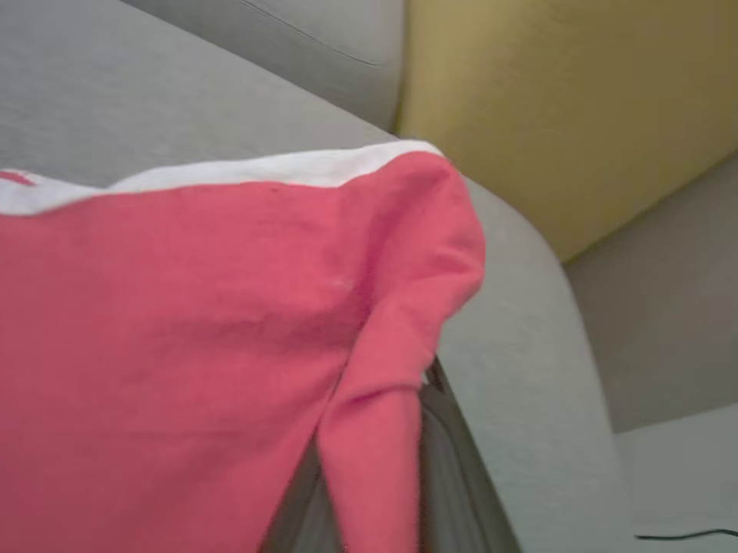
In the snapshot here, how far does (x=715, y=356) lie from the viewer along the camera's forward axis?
1.287 ft

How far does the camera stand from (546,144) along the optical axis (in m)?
0.401

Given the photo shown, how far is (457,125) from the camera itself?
432mm

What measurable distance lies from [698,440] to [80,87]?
0.848 meters

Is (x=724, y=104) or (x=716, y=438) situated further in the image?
(x=716, y=438)

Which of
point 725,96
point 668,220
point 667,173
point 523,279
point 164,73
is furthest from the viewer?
point 668,220

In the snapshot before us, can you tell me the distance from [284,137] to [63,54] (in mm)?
114

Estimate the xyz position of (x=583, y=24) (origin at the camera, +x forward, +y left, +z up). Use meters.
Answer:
(0.325, -0.183, 0.215)

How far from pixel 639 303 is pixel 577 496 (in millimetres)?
371

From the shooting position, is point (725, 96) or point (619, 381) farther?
point (619, 381)

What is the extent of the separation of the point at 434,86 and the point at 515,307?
33.5cm

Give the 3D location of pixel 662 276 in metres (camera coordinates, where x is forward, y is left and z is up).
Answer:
(0.457, -0.371, 0.001)

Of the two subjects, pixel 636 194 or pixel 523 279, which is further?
pixel 636 194

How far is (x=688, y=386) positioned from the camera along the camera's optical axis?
1.504ft

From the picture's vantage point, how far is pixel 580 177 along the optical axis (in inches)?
16.91

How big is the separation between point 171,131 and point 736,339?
0.535 m

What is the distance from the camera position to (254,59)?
415 mm

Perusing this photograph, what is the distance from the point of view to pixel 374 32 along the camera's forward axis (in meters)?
0.481

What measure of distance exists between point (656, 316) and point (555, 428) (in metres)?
0.341

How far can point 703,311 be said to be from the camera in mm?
403

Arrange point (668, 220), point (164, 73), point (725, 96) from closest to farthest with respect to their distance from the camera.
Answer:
point (164, 73) < point (725, 96) < point (668, 220)

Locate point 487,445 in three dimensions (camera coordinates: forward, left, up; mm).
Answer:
(184, -61, -86)

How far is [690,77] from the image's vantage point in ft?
1.101
